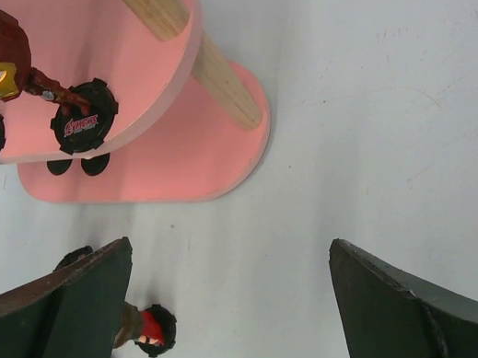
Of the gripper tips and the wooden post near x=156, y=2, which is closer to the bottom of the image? The gripper tips are nearer the bottom of the image than the wooden post near x=156, y=2.
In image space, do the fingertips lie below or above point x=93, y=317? The fingertips appear above point x=93, y=317 in the photo.
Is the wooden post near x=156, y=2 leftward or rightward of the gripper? That's left.
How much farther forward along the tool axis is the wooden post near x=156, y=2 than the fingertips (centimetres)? That'd be 15.7 centimeters.
